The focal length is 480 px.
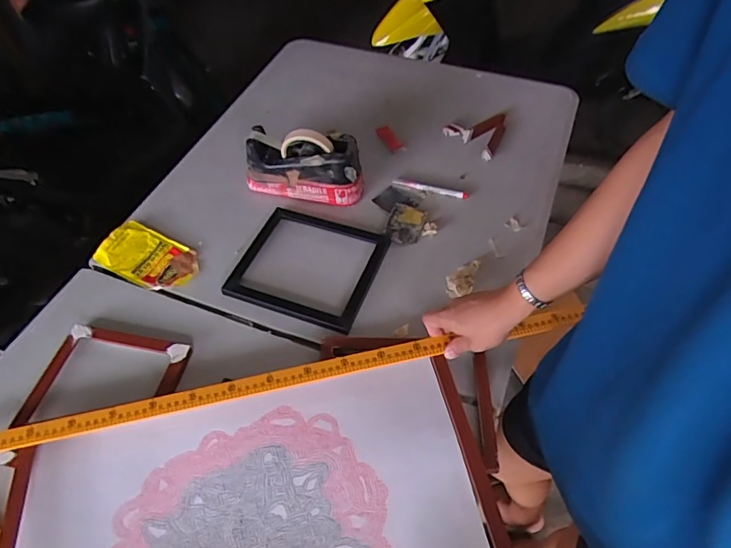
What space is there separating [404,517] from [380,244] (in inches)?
16.23

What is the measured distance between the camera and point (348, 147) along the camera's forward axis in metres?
0.810

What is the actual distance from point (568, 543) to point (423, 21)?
5.863ft

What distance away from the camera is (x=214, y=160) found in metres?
0.950

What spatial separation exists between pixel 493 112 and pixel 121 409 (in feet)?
2.824

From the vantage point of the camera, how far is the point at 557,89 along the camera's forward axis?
1.054 metres

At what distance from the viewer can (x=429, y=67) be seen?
107.6 cm

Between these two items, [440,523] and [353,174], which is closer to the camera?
[440,523]

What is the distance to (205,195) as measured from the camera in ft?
2.998

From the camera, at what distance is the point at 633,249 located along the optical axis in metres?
0.359

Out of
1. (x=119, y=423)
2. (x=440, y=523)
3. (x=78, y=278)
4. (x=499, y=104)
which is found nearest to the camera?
(x=440, y=523)

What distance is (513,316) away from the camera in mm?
559

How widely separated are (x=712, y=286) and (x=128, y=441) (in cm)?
62.0

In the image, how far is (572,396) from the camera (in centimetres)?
46.8

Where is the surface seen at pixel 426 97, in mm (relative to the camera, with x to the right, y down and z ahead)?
(128, -373, 1027)

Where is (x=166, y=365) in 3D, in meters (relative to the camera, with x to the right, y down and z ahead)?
(-0.279, 0.128, 0.677)

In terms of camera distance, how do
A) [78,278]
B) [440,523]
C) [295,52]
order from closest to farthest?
[440,523]
[78,278]
[295,52]

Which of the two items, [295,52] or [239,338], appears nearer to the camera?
[239,338]

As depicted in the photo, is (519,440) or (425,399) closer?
(425,399)

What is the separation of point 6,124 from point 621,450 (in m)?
1.575

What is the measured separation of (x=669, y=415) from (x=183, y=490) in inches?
20.42

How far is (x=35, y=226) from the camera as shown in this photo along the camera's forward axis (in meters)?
1.431

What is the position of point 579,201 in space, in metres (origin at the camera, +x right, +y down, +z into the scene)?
(0.796, -0.270, 1.809)
